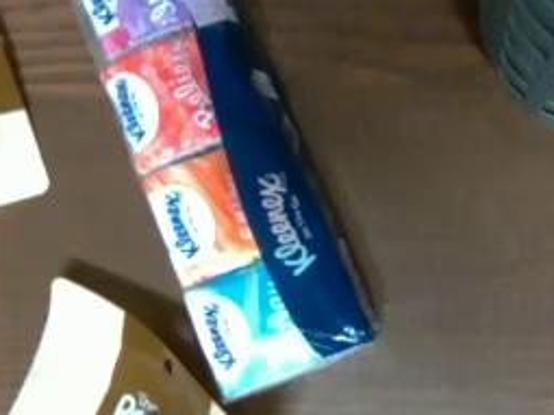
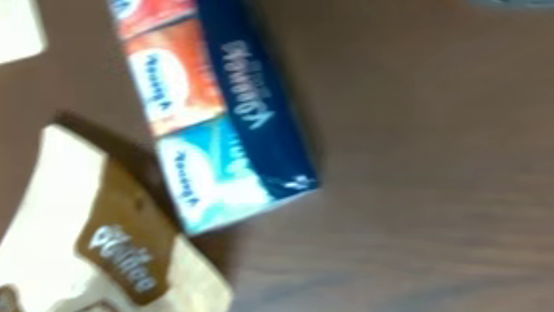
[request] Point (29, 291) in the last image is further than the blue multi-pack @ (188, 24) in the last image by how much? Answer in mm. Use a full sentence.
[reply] From the viewpoint, point (29, 291) in the last image is farther than the blue multi-pack @ (188, 24) in the last image by approximately 58 millimeters.
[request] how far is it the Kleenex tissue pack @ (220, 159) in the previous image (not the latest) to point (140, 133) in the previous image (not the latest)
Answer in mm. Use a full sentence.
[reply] The Kleenex tissue pack @ (220, 159) in the previous image (not the latest) and point (140, 133) in the previous image (not the latest) sit about 38 millimeters from each other.
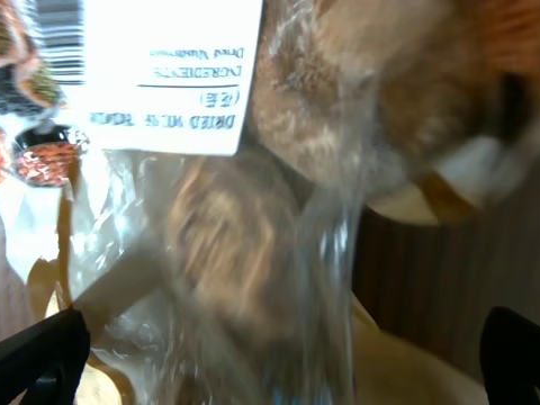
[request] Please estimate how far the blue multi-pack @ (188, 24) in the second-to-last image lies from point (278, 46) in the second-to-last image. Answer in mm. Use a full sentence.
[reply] A straight line from the blue multi-pack @ (188, 24) in the second-to-last image to point (278, 46) in the second-to-last image would be 77 millimeters long.
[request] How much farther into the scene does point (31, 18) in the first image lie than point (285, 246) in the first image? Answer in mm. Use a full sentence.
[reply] Relative to the camera, point (31, 18) in the first image is deeper than point (285, 246) in the first image by 102 millimeters.
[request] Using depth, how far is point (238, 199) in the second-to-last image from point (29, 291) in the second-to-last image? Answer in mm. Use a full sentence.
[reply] The 3D distance between point (238, 199) in the second-to-last image and point (29, 291) in the second-to-last image comes to 153 millimeters.
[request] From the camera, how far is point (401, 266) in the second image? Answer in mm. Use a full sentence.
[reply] Point (401, 266) in the second image lies at roughly 366 millimeters from the camera.
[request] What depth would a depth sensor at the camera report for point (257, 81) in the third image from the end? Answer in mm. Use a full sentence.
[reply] Along the camera's viewing axis, point (257, 81) in the third image from the end is 327 millimeters out.
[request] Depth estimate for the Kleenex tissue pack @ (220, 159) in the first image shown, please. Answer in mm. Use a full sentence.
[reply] From the lens, the Kleenex tissue pack @ (220, 159) in the first image shown is about 313 millimeters away.
